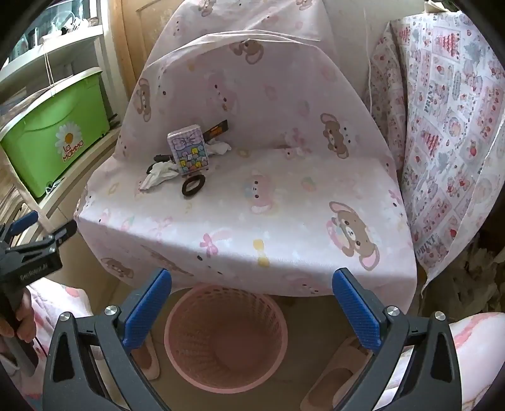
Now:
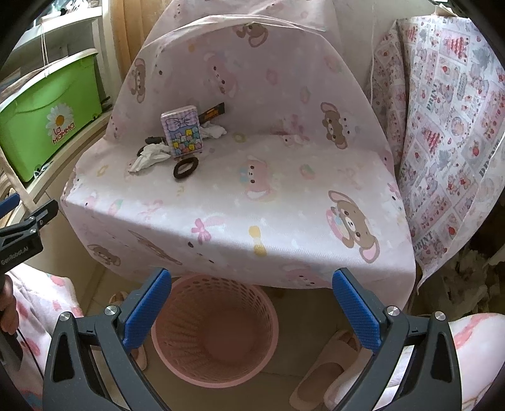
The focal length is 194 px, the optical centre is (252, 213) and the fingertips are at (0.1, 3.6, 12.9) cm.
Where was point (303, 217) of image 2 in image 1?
[305, 229]
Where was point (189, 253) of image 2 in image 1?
[198, 265]
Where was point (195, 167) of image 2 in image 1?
[202, 184]
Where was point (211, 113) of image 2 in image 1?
[215, 131]
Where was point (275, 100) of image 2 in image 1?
[275, 115]
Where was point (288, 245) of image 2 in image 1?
[290, 256]
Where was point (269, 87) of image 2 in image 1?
[269, 103]
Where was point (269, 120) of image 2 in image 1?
[271, 134]
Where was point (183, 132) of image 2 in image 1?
[189, 151]
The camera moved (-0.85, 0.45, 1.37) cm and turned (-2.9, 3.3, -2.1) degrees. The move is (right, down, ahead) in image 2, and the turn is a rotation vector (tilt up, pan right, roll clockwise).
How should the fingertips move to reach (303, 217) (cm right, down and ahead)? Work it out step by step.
Match in image 1: (305, 229)
Lens distortion: too large to triangulate
Depth by eye ≈ 20.1 cm
Right of the camera ≈ 5.5 cm
Down from the camera ≈ 0.5 cm
From the fingertips = (right, down, depth) - fingertips = (5.5, 0.5, 20.1) - (0.1, 3.6, 12.9) = (5.4, -3.1, 7.2) cm
Between the fingers? no
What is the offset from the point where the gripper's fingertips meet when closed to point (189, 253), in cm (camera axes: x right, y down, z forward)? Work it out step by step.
Match in image 1: (198, 265)
Lens distortion: small
With the camera's turn undone = (198, 265) rotated by (2.9, -3.3, 2.1) degrees = (185, 253)
Shift in x = 185 - 189 = -4 px, too small to triangulate
Depth by eye ≈ 21.0 cm
Right of the camera ≈ -7.2 cm
Down from the camera ≈ 4.6 cm
From the fingertips = (right, down, depth) - fingertips = (-7.2, 4.6, 21.0) - (0.1, 3.6, 12.9) = (-7.3, 1.0, 8.1) cm
Between the fingers? no
